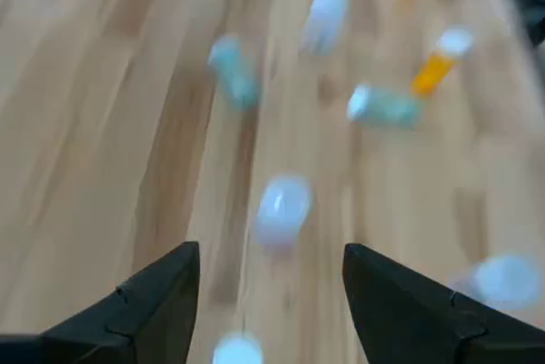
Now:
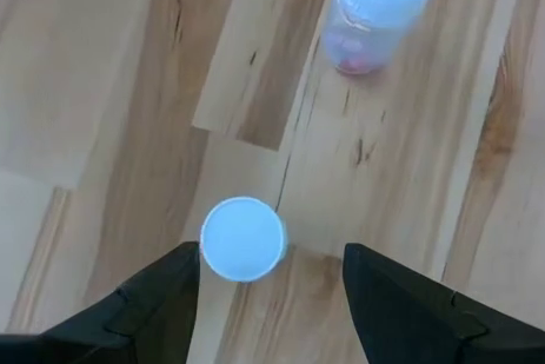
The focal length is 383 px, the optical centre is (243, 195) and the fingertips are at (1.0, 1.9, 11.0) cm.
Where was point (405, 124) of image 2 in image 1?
[310, 280]
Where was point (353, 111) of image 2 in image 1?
[278, 276]
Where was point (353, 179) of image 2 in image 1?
[287, 317]
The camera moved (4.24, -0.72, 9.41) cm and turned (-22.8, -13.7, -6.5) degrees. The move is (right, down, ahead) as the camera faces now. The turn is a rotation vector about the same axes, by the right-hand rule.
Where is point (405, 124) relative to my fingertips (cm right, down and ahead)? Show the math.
Same point in image 1: (310, 280)
Lens distortion: small, but the point shifts too little to triangulate reliably
Depth ≈ 18.2 cm
Right of the camera = (x - centre x) · depth / focal length = (405 - 243) · 18.2 / 383 = 7.7 cm
Down from the camera = (y - centre y) · depth / focal length = (124 - 195) · 18.2 / 383 = -3.4 cm
From the fingertips = (right, down, depth) - fingertips = (7.7, -3.4, 18.2) - (1.0, 1.9, 11.0) = (6.7, -5.3, 7.2) cm
If I closed now, would that point be between the fingertips? no
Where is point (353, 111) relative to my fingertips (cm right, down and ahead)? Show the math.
Same point in image 1: (278, 276)
Lens distortion: small
With the camera's turn undone = (278, 276) rotated by (22.8, 13.7, 6.5) degrees = (374, 130)
Parallax in x = 374 - 353 = 21 px
Pixels from centre = 374 - 243 = 131 px
Depth = (focal length · move right - pixels from centre · move ahead) / parallax = (383 · 4.24 - 131 · 9.41) / 21 = (1623.92 - 1232.71) / 21 = 391.21 / 21 = 18.6 cm
Right of the camera = (x - centre x) · depth / focal length = (353 - 243) · 18.6 / 383 = 5.3 cm
Down from the camera = (y - centre y) · depth / focal length = (111 - 195) · 18.6 / 383 = -4.1 cm
From the fingertips = (right, down, depth) - fingertips = (5.3, -4.1, 18.6) - (1.0, 1.9, 11.0) = (4.3, -6.0, 7.6) cm
If I closed now, would that point be between the fingertips? no
